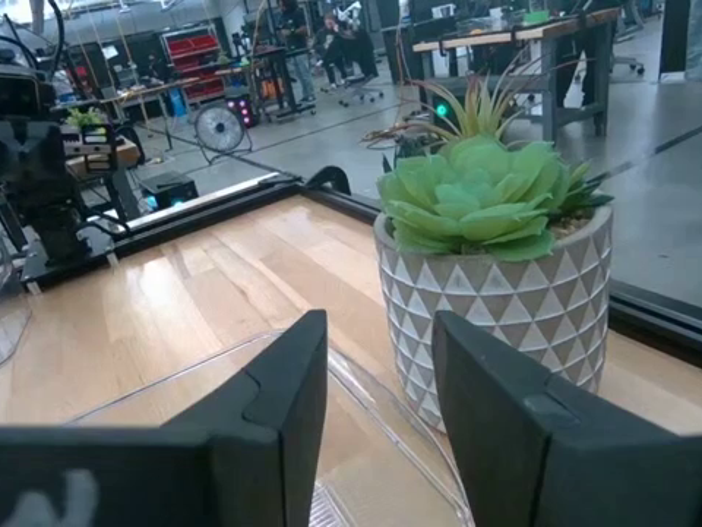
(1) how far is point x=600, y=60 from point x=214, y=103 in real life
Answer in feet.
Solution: I'd say 9.6 feet.
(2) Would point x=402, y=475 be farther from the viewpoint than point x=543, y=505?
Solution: yep
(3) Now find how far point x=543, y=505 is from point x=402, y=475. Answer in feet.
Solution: Close to 0.7 feet.
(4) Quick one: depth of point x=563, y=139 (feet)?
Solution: Around 12.0 feet.
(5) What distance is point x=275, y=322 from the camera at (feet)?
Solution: Close to 1.5 feet.
